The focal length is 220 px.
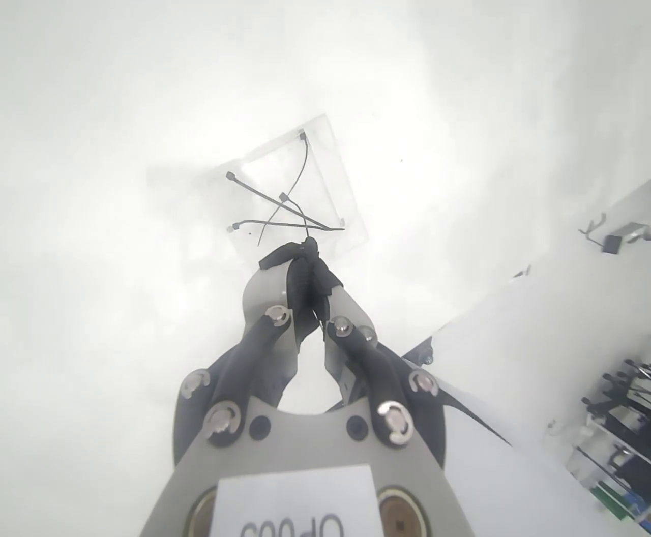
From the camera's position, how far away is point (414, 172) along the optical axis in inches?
8.64

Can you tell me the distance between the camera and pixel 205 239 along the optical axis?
0.599ft

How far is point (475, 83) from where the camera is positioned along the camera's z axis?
20.7 cm

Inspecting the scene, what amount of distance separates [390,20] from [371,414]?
253 mm

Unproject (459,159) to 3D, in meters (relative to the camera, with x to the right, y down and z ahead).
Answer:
(0.149, -0.108, 0.230)

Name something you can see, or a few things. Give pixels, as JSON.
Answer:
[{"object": "small clear tray", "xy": [346, 204]}]

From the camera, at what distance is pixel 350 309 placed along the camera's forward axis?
100mm

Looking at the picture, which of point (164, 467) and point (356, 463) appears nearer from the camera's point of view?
point (356, 463)

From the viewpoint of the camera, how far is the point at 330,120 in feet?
0.593

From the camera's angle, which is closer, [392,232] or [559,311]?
[392,232]

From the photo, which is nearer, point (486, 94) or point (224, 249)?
point (224, 249)

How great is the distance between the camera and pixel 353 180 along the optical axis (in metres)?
0.203

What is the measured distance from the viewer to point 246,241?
0.193 m

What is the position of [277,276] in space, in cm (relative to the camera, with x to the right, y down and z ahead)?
(-1.7, 0.5, 10.9)

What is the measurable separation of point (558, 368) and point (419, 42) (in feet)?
9.594

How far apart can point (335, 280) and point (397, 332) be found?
0.210 metres

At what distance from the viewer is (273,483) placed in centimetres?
4.9
